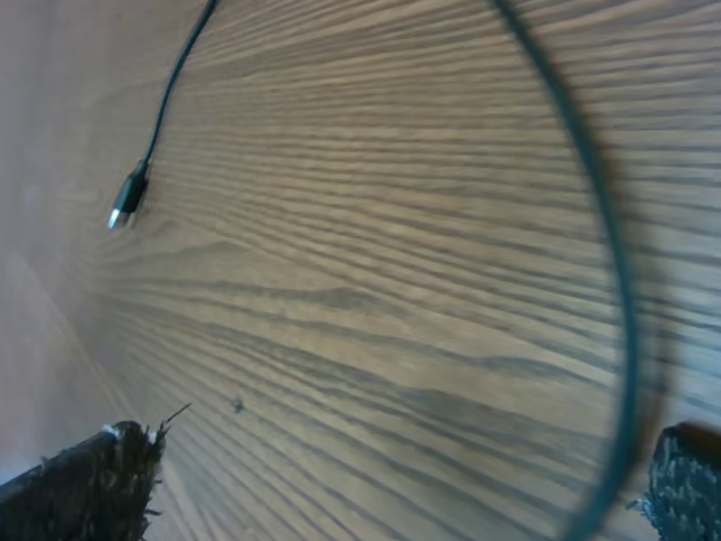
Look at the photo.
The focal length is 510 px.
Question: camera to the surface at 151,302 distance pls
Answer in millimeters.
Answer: 322 millimeters or so.

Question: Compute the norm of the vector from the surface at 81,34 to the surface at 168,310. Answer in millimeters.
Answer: Estimated: 475 millimeters.

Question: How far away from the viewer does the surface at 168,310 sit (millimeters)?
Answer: Close to 298 millimeters.

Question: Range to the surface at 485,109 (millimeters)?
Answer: The camera is 138 millimeters from the surface at 485,109.

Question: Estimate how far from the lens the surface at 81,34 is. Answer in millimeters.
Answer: 607 millimeters or so.

